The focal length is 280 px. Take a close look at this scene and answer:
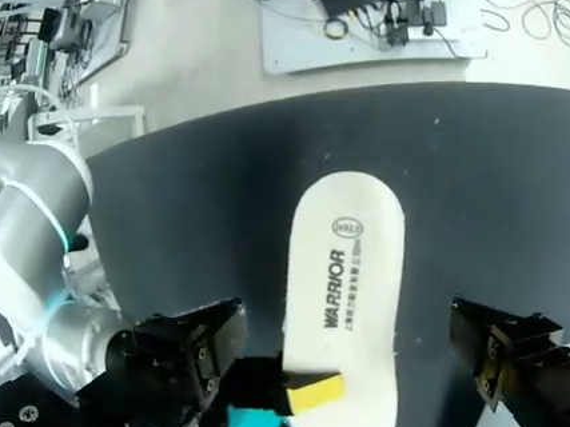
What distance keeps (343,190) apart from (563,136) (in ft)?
0.909

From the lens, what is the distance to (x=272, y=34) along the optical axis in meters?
0.890

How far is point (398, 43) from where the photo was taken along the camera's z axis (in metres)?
0.725

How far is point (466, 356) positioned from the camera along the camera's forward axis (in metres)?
0.078

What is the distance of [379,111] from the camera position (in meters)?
0.264

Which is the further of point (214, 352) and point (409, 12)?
point (409, 12)

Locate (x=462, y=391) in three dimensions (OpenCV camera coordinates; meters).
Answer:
(0.268, 0.300, 0.323)

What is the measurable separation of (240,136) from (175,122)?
108.5 cm

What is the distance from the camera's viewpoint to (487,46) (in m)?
0.679

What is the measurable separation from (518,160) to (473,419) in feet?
1.571

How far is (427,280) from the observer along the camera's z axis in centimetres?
29.5

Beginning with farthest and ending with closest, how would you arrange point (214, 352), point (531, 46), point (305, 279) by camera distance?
point (531, 46) → point (305, 279) → point (214, 352)

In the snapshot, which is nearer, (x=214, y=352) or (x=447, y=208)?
(x=214, y=352)

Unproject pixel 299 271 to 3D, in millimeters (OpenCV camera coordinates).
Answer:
(8, 34, 165)

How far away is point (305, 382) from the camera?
0.160 meters

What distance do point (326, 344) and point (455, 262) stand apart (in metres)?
0.204

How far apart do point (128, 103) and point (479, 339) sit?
5.720 feet

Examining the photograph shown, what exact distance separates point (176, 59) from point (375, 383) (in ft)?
4.750

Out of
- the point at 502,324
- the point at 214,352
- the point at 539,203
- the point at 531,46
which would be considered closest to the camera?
the point at 502,324

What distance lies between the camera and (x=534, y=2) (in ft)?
1.717

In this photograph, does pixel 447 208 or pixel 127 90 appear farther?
pixel 127 90

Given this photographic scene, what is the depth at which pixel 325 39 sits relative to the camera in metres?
0.830

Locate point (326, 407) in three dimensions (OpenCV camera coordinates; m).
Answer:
(0.022, 0.142, 0.170)
